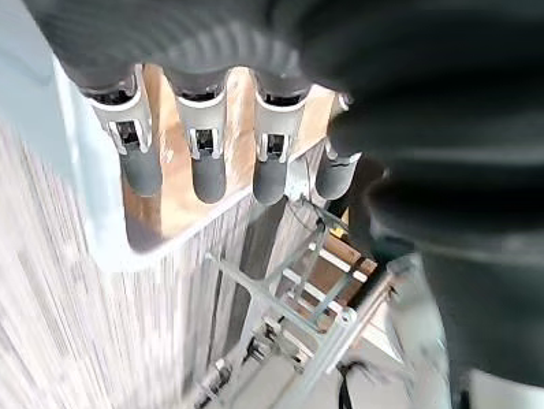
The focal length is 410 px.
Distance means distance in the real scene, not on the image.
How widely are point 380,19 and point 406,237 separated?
0.144ft

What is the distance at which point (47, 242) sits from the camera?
948mm

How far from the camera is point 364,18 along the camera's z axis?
0.07 m

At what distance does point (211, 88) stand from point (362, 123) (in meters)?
0.07

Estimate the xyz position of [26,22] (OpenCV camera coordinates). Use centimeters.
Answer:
(-15.3, -11.2, 26.9)

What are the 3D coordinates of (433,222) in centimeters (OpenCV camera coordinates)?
(3.2, 0.4, 8.5)

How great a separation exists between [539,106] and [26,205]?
0.97 metres

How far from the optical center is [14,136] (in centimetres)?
77.8

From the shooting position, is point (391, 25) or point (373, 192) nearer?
point (391, 25)

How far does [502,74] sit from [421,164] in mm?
20

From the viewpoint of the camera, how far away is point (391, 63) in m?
0.08

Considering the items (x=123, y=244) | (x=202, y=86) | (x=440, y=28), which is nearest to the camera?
(x=440, y=28)

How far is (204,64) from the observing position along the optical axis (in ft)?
0.36

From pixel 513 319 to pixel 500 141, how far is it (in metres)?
0.04

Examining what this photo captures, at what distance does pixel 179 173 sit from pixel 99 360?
55.49 inches

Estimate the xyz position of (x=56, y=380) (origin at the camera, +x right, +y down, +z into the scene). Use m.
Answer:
(-0.718, 0.586, 1.275)

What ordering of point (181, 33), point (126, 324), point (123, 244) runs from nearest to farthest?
1. point (181, 33)
2. point (123, 244)
3. point (126, 324)

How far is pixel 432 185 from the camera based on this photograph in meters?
0.09

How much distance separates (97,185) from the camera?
26.8 cm

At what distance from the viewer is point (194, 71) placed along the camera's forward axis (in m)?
0.12

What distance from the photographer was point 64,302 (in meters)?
1.10

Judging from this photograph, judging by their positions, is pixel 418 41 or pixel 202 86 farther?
pixel 202 86

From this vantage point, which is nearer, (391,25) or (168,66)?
(391,25)
